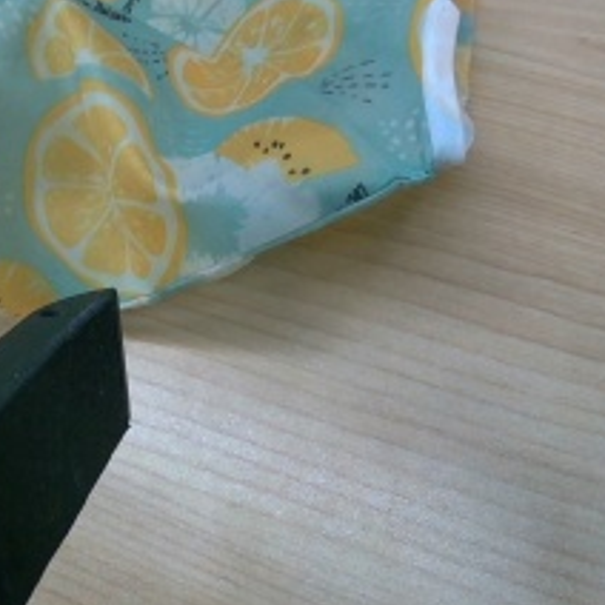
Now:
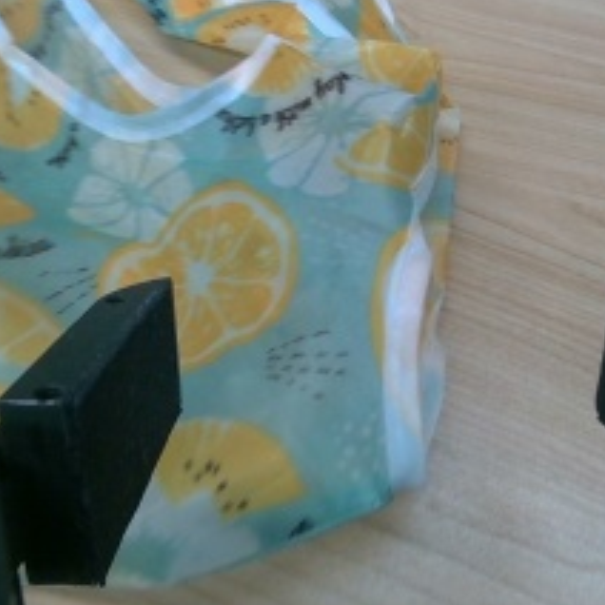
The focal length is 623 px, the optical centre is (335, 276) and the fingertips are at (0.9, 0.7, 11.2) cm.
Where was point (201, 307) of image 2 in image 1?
[259, 70]
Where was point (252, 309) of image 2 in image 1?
[304, 63]
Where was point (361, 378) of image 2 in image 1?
[403, 89]
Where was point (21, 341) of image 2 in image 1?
[109, 62]
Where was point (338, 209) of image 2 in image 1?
out of view
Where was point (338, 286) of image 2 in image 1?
[379, 31]
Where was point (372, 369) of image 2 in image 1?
[413, 79]
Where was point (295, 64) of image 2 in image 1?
out of view
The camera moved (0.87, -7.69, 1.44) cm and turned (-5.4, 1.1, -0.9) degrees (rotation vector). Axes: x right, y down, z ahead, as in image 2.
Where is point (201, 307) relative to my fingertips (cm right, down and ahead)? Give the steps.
Match in image 1: (259, 70)
Lens distortion: small
With the camera's turn undone = (259, 70) rotated by (5.4, -1.1, 0.9) degrees = (248, 1)
Disparity in y = 1 − 307 = -306 px
Pixels from centre = 1 − 276 = -275 px
Depth = (focal length × move down − pixels from centre × move ahead) / disparity = (623 × (-7.69) − (-275) × 1.44) / (-306) = (-4790.87 − (-396)) / (-306) = -4394.87 / (-306) = 14.4 cm
Right of the camera = (x − centre x) × depth / focal length = (201 − 335) × 14.4 / 623 = -3.1 cm
Down from the camera = (y − centre y) × depth / focal length = (307 − 276) × 14.4 / 623 = 0.7 cm
From the fingertips = (right, down, depth) − fingertips = (-3.1, 0.7, 14.4) − (0.9, 0.7, 11.2) = (-4.0, 0.0, 3.2) cm
Is that point where the fingertips would close? no
